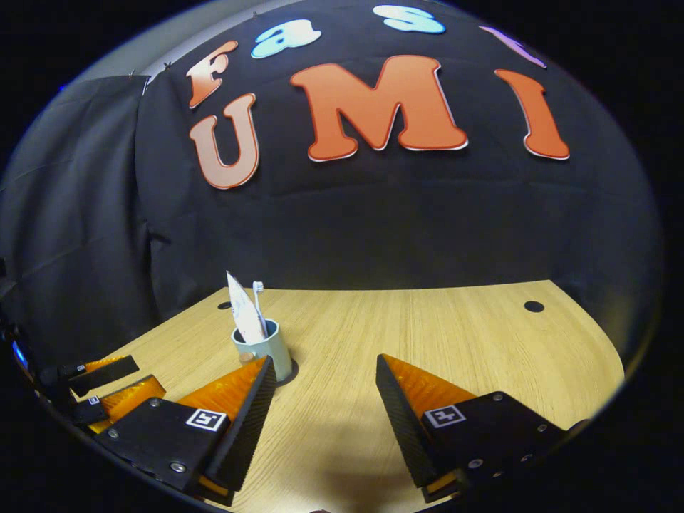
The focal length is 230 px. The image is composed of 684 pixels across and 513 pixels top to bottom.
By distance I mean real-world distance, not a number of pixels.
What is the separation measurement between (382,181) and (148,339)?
2.495 ft

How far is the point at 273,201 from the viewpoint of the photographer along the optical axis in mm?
532

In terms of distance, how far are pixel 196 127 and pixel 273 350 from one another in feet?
2.279

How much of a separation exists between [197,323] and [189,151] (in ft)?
1.917

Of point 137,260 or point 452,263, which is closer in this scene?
point 452,263

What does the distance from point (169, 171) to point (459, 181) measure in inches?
33.27

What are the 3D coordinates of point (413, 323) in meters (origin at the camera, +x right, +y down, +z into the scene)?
(0.152, 0.157, 0.441)

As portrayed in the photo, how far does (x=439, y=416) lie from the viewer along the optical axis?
0.211 feet

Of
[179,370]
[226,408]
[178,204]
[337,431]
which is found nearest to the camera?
[226,408]

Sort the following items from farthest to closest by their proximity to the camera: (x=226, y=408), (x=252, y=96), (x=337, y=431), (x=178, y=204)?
(x=178, y=204) → (x=252, y=96) → (x=337, y=431) → (x=226, y=408)

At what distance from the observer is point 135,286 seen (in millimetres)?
681

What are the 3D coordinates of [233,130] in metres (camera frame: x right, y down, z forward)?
(-0.269, -0.373, 0.455)

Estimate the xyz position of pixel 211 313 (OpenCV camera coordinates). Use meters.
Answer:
(-0.382, 0.191, 0.578)

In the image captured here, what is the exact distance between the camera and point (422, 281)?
1.786 ft

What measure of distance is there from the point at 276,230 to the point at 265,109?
0.360m

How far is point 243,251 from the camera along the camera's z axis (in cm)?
62.8

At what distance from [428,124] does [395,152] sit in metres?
0.104

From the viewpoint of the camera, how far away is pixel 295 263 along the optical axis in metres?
0.604

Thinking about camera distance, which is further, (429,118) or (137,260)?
(137,260)

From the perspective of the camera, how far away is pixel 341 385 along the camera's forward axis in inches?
11.83

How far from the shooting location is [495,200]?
404mm

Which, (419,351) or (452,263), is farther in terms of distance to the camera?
(452,263)

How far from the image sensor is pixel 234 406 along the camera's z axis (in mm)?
75
